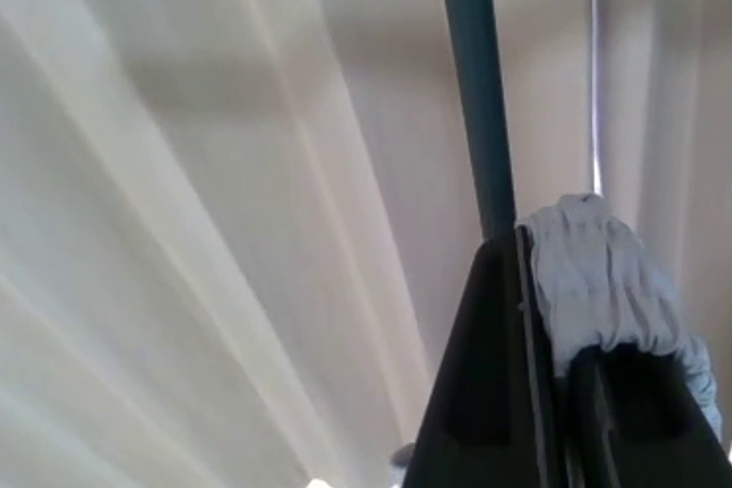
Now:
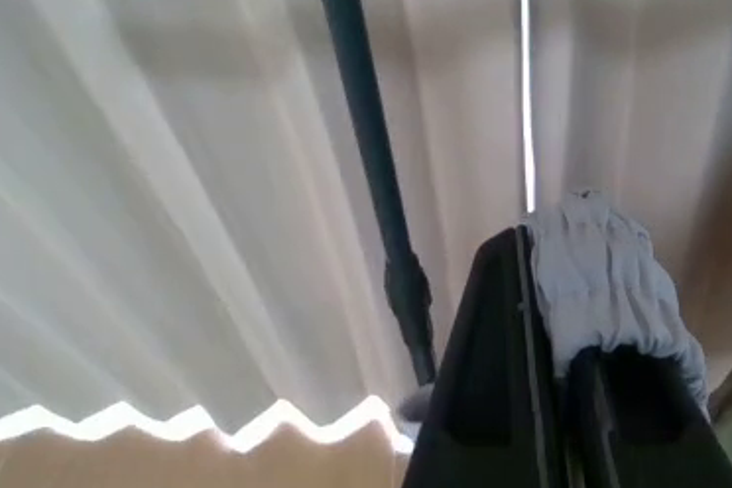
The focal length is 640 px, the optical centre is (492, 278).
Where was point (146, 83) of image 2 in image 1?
[157, 129]
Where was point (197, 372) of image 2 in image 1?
[223, 459]
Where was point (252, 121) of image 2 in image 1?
[281, 161]
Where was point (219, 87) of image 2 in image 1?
[241, 125]
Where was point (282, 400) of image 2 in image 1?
[317, 480]
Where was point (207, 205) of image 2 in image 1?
[230, 267]
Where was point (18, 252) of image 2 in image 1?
[16, 345]
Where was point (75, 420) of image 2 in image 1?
out of view
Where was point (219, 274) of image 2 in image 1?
[245, 346]
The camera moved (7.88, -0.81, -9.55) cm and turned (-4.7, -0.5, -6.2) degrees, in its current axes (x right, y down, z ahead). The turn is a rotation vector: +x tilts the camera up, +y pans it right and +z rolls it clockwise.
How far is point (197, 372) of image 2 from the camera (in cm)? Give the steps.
Match in image 1: (223, 459)
Lens distortion: small
Without the rotation = (223, 459) rotated by (4.7, 0.5, 6.2) degrees = (219, 374)
Shift in x = 219 - 197 = 22 px
Pixels from centre = 219 - 492 = -273 px
Depth = (focal length · move right - pixels from centre · move ahead) / shift = (640 · 7.88 - (-273) · (-9.55)) / 22 = (5043.2 - 2607.15) / 22 = 2436.05 / 22 = 110.7 cm
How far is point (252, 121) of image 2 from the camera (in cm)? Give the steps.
Match in image 1: (281, 161)
Lens distortion: small
Without the rotation = (281, 161) rotated by (4.7, 0.5, 6.2) degrees = (300, 84)
Shift in x = 300 - 252 = 48 px
Pixels from centre = 300 - 492 = -192 px
Depth = (focal length · move right - pixels from centre · move ahead) / shift = (640 · 7.88 - (-192) · (-9.55)) / 48 = (5043.2 - 1833.6) / 48 = 3209.6 / 48 = 66.9 cm
